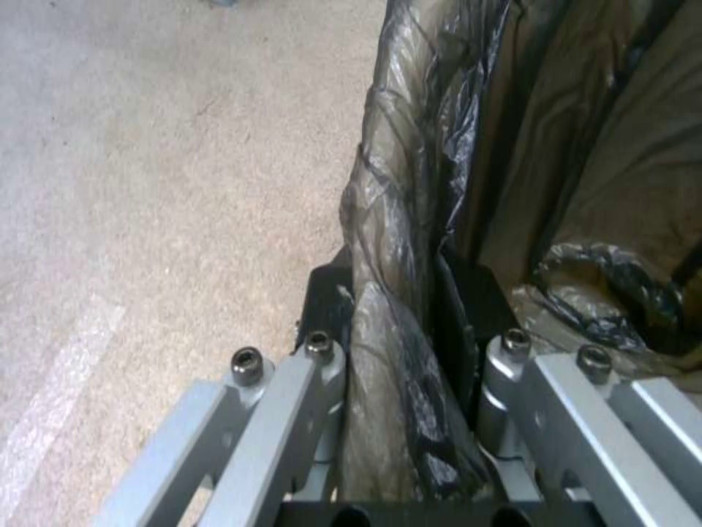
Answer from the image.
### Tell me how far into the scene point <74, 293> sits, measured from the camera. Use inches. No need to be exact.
14 inches

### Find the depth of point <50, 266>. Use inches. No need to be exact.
14 inches

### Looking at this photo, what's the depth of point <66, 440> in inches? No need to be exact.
12 inches

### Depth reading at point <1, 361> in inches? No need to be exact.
13 inches

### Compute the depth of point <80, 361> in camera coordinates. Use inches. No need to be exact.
13 inches

